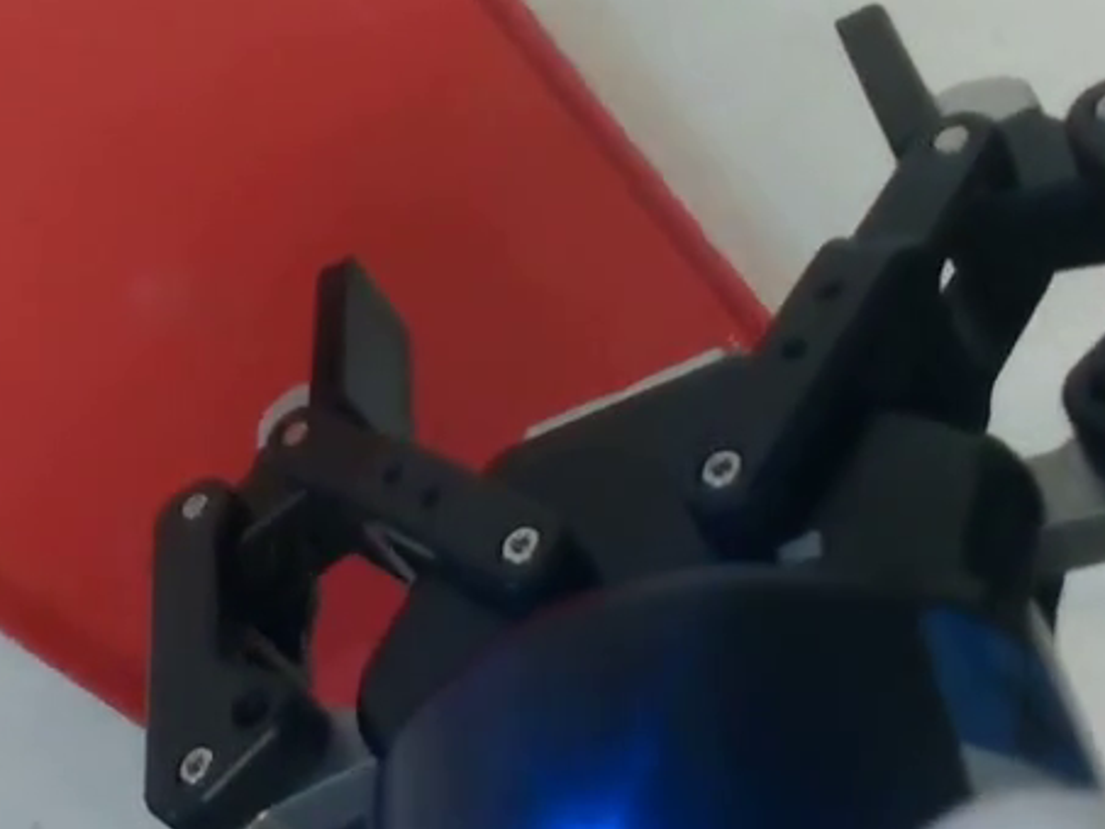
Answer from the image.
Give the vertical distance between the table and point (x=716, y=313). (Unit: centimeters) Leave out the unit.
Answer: 0.0
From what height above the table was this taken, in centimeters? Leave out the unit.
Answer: 36.1
